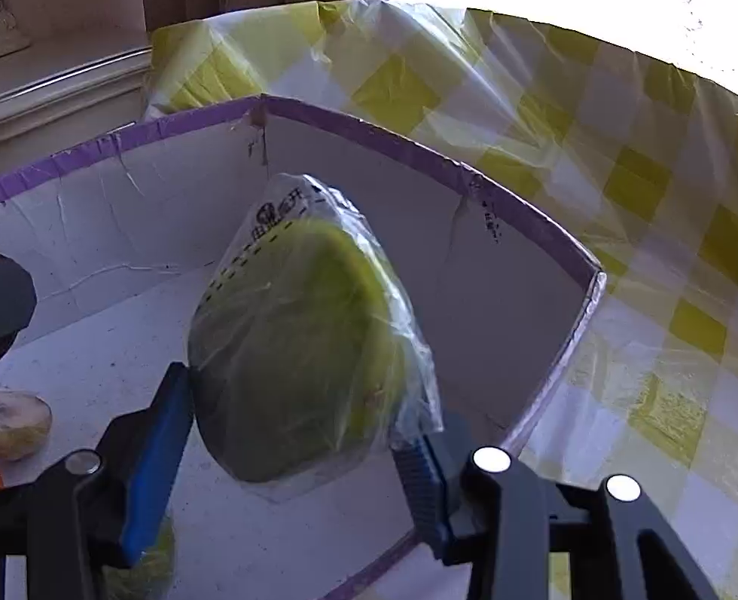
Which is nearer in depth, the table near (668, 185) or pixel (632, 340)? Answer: Pixel (632, 340) is closer to the camera.
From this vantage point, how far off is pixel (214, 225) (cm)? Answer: Looks like 31.3 cm.
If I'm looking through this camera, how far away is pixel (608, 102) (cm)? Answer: It's roughly 37.8 cm from the lens.
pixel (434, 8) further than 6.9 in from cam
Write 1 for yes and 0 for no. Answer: 1
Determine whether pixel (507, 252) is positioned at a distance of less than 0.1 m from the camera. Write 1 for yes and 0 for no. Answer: 0
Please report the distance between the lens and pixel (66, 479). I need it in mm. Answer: The depth is 64 mm.
